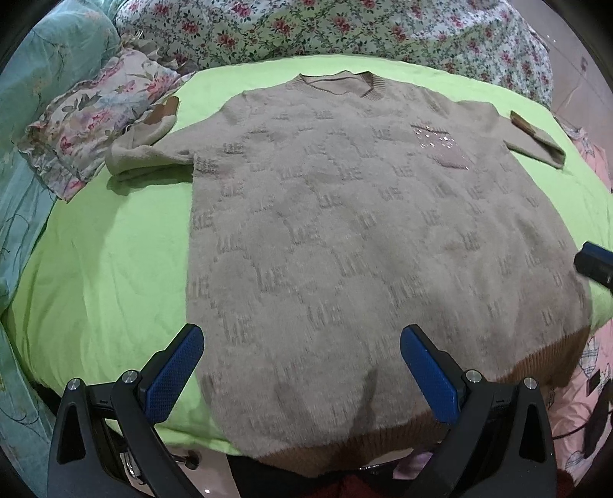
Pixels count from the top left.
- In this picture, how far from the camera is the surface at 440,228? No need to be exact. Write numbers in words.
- Nineteen centimetres
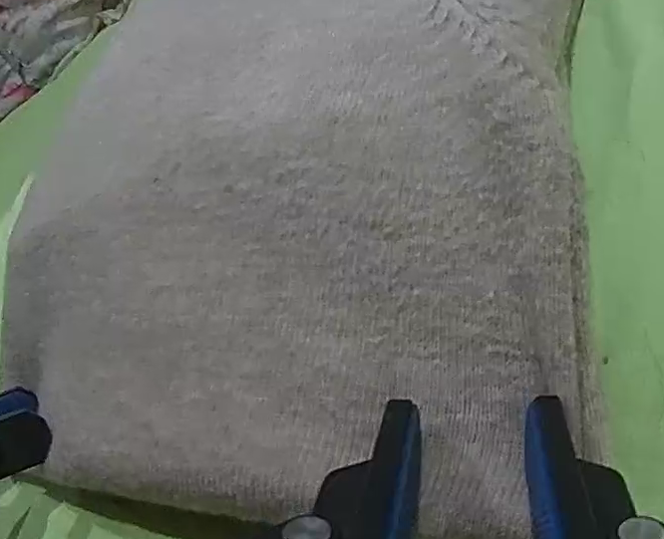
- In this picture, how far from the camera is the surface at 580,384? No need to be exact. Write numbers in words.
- Twelve centimetres
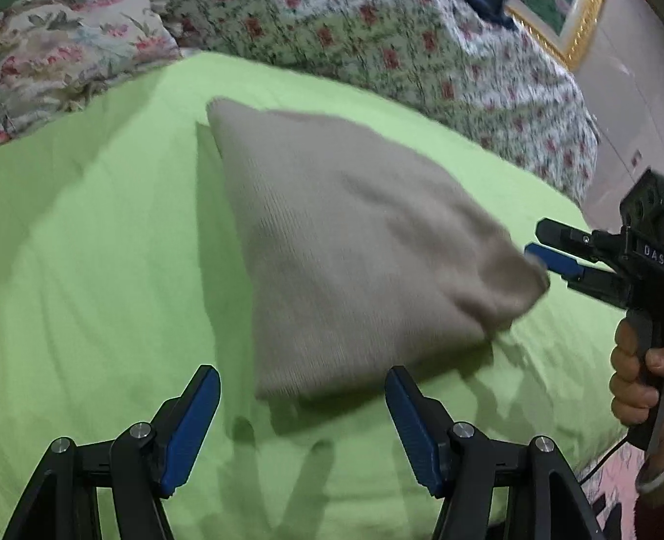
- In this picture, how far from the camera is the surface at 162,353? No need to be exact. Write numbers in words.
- Fourteen centimetres
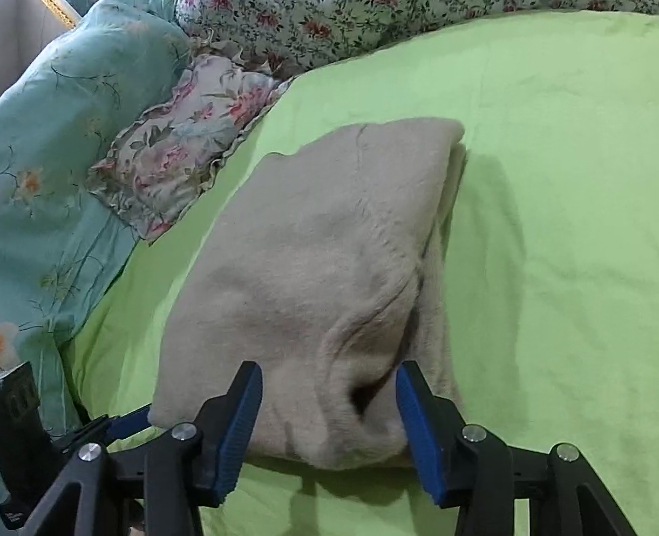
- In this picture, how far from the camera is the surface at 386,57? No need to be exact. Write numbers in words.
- Forty-three centimetres
